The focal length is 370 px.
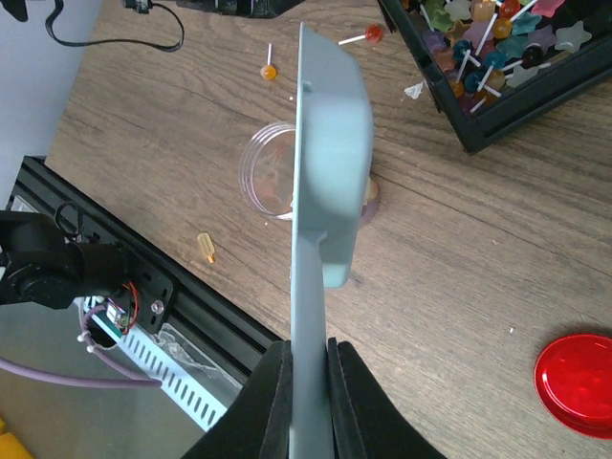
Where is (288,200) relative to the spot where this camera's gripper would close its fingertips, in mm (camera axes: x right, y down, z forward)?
(-12, -53, 147)

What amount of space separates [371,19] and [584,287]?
0.285 meters

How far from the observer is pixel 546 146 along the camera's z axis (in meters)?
0.274

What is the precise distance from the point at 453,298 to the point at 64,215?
532 millimetres

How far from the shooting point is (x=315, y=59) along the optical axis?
0.130 meters

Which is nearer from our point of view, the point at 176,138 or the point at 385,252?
the point at 385,252

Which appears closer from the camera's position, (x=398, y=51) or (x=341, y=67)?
(x=341, y=67)

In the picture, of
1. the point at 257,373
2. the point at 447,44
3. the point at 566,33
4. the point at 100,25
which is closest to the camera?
the point at 257,373

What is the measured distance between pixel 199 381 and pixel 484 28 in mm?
422

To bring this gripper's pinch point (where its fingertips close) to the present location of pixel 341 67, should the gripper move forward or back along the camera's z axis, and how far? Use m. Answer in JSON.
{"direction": "forward", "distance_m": 0.035}

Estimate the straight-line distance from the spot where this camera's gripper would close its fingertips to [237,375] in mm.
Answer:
314

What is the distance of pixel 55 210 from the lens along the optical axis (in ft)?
1.735

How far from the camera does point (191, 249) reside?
42.3 cm

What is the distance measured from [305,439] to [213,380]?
1.163 feet

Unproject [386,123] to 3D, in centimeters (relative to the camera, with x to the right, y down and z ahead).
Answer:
(7.4, -9.4, 33.1)

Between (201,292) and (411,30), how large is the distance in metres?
0.320

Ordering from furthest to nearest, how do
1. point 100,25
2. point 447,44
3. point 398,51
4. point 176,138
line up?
point 100,25, point 176,138, point 398,51, point 447,44

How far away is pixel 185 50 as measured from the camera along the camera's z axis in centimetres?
45.4

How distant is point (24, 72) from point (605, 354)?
2.480 ft

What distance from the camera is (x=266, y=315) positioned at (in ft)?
1.220

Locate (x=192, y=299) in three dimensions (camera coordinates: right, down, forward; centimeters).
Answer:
(-12.5, 7.9, 41.6)

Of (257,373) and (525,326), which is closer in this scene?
(257,373)

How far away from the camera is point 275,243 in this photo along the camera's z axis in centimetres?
37.3

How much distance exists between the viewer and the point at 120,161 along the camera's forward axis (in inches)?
19.38

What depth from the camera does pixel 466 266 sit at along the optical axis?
29.2 cm

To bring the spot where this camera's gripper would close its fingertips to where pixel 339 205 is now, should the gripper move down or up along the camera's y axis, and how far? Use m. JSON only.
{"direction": "up", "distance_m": 0.042}

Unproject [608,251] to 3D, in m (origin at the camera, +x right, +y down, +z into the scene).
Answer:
(0.208, 0.015, 0.252)
